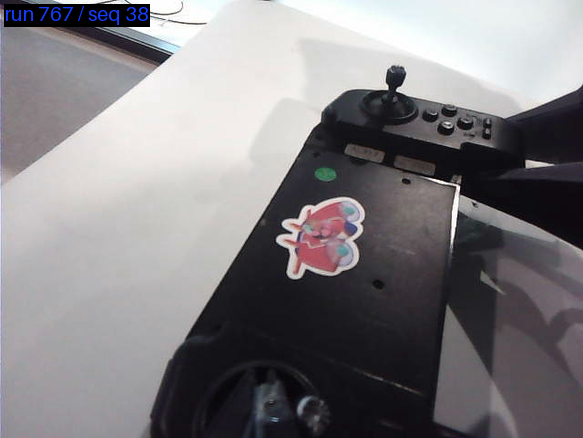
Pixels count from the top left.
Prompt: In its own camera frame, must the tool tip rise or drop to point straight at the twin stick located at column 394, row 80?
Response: up

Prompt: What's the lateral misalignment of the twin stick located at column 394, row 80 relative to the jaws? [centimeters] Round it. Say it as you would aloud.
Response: six centimetres right

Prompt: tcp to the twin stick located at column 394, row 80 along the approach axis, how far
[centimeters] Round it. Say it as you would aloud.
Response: sixteen centimetres

